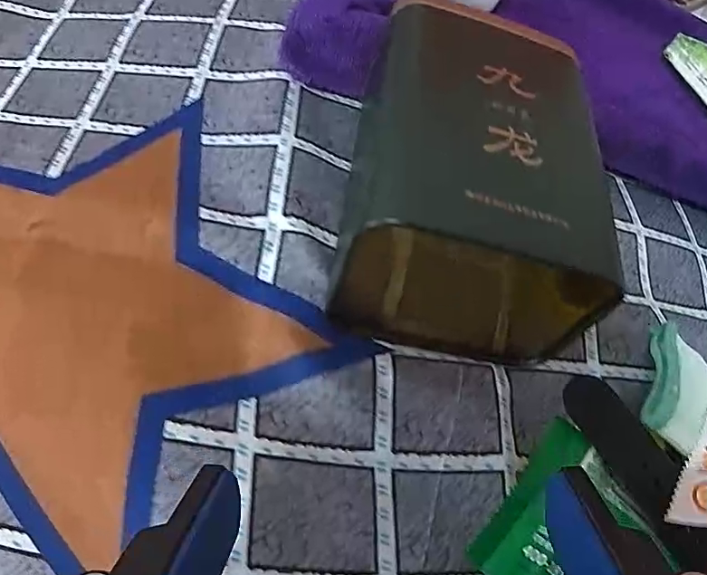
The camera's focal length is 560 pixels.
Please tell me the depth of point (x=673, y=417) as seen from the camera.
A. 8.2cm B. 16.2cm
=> B.
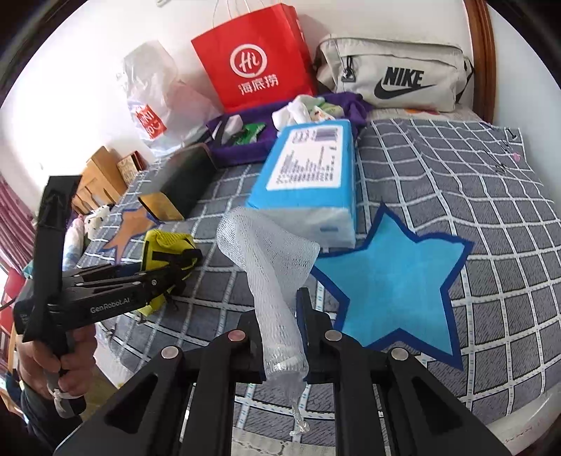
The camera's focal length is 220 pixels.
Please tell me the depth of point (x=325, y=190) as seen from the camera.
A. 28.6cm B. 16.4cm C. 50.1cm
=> B.
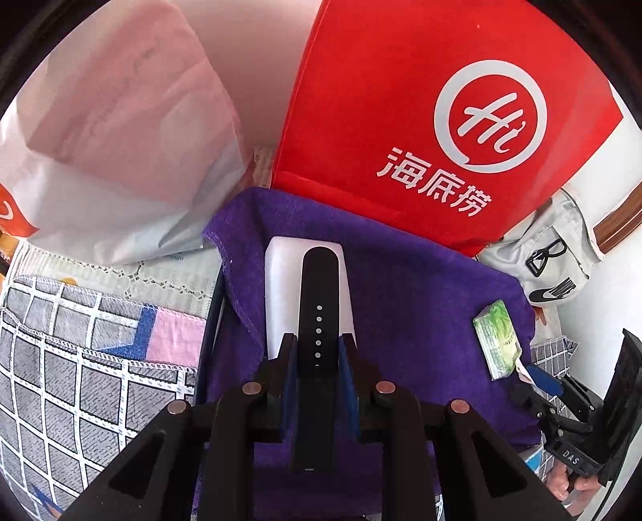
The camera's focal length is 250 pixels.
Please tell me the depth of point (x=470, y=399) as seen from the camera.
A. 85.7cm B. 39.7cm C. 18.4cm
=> C.
